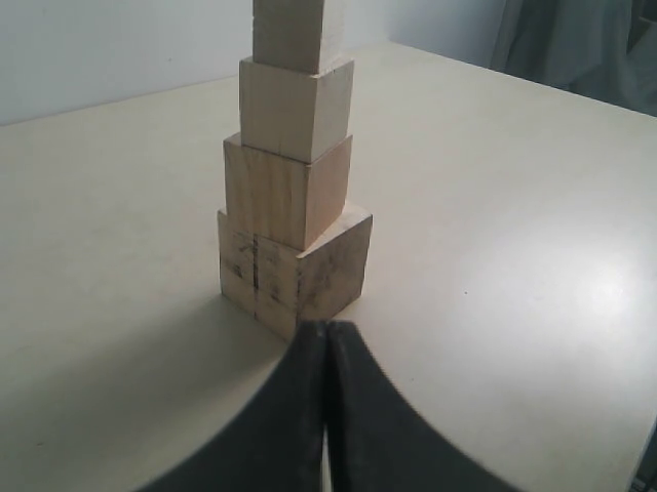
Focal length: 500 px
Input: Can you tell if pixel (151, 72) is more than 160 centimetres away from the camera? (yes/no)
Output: no
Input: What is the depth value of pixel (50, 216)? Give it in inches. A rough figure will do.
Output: Its depth is about 19 inches.
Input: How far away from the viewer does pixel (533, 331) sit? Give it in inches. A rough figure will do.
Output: The camera is 15 inches from pixel (533, 331).
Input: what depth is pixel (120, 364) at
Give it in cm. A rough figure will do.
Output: About 34 centimetres.
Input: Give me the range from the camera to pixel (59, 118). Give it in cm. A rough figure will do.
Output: 65 centimetres from the camera.
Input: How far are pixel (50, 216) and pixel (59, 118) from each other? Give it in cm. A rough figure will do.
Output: About 24 centimetres, straight-line.
